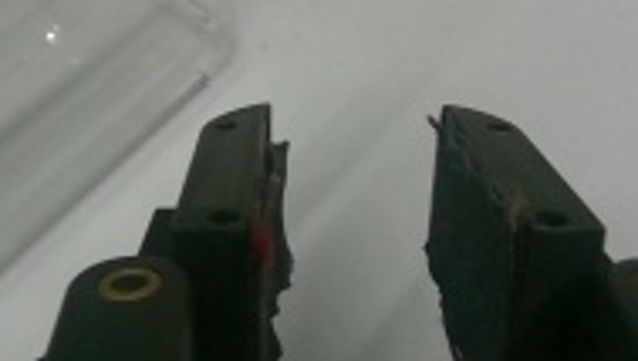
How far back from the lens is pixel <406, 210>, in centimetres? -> approx. 15.0 cm
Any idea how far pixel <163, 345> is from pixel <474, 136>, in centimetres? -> approx. 5.0 cm
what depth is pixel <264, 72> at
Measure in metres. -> approx. 0.167 m
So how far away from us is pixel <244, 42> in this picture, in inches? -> approx. 6.7 in
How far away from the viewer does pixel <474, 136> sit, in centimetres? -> approx. 9.5 cm
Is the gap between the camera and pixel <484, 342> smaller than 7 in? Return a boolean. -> true
